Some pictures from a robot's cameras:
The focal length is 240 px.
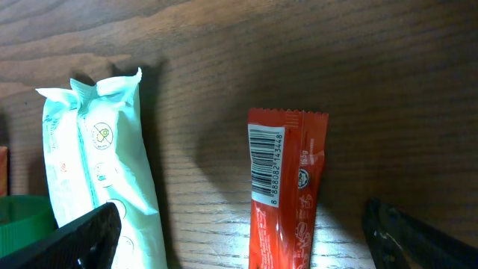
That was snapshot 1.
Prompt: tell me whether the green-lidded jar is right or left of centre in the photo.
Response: left

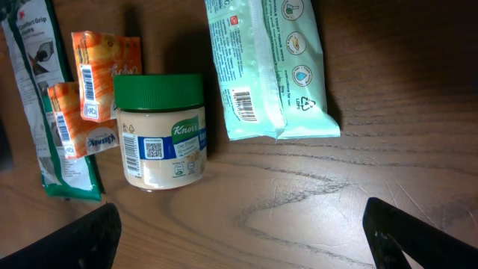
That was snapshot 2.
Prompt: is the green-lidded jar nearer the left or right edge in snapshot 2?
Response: left

